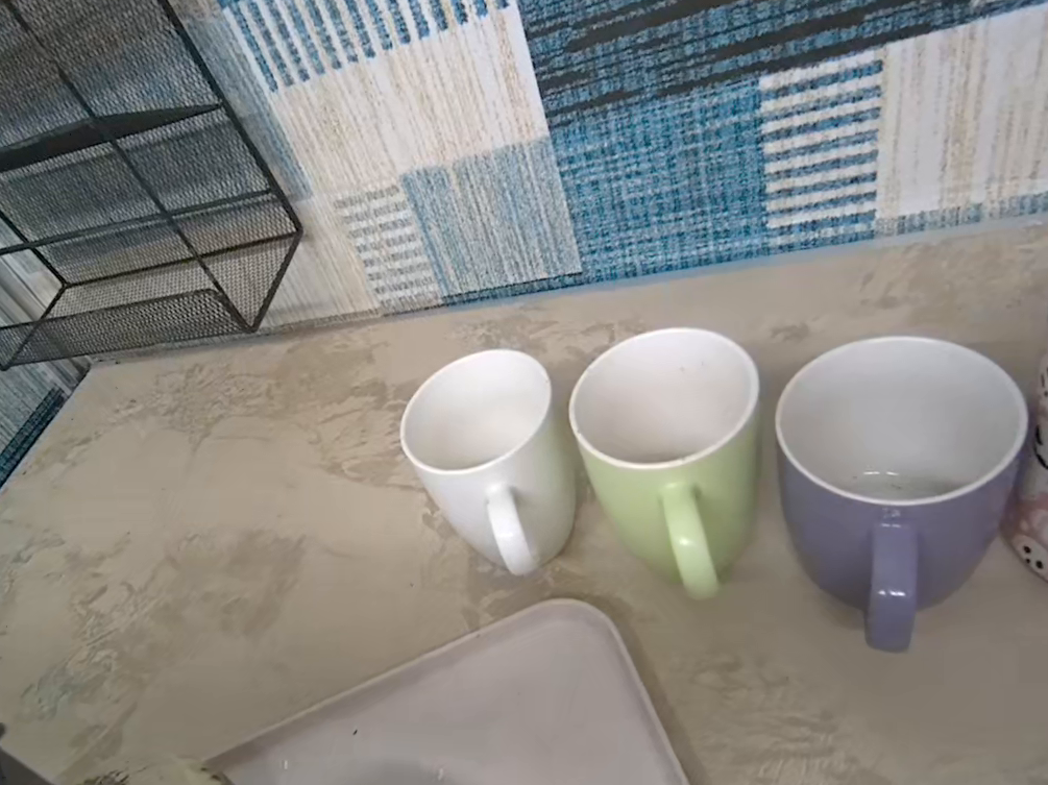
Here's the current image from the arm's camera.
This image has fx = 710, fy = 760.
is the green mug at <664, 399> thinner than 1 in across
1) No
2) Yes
1
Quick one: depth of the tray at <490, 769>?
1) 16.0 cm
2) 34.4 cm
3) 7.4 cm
2
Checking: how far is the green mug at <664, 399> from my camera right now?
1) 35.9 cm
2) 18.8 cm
1
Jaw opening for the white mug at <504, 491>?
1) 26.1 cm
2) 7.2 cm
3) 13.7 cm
2
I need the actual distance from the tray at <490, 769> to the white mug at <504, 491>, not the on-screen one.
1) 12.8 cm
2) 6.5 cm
1
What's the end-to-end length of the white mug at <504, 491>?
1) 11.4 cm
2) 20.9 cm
1
